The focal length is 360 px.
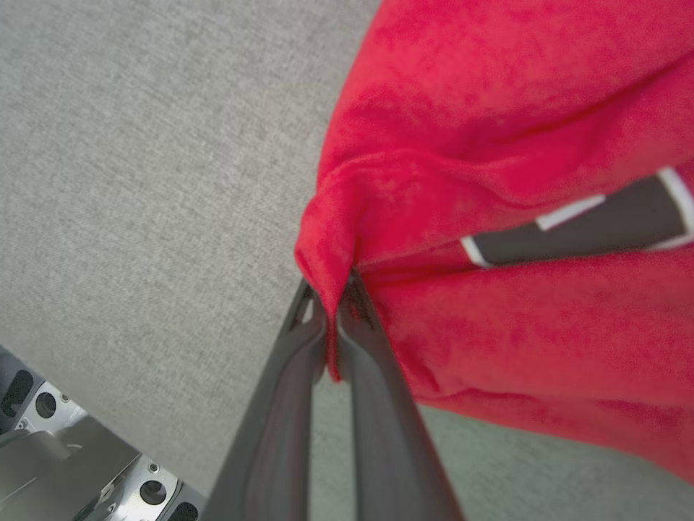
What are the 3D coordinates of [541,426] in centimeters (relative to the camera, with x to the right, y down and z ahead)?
(5.9, 5.0, 10.8)

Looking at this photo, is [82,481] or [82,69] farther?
[82,481]

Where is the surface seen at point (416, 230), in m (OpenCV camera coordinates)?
(0.019, -0.008, 0.098)

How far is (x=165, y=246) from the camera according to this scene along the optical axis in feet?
0.375

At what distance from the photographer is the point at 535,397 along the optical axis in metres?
0.105

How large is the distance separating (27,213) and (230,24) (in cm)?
9.8

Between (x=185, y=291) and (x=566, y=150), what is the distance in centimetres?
12.0

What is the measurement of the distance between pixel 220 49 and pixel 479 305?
0.350 ft

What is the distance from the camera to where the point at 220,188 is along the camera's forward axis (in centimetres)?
10.9

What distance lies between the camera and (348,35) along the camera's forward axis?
10.1cm

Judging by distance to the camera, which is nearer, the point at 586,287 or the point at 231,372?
the point at 586,287

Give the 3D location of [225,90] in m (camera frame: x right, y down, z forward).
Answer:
(-0.037, -0.052, 0.105)

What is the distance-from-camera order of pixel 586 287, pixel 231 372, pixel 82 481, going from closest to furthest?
pixel 586 287, pixel 231 372, pixel 82 481

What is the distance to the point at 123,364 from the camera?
124mm

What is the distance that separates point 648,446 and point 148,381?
16.2 cm

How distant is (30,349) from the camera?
13.0 centimetres

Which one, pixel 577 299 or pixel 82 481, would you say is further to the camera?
pixel 82 481

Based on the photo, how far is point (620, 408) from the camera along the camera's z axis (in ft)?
0.336

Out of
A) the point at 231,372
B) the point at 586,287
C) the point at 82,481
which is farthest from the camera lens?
the point at 82,481

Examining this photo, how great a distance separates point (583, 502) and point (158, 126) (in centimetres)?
18.3

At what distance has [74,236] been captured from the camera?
0.117m

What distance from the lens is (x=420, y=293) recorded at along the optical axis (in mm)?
102
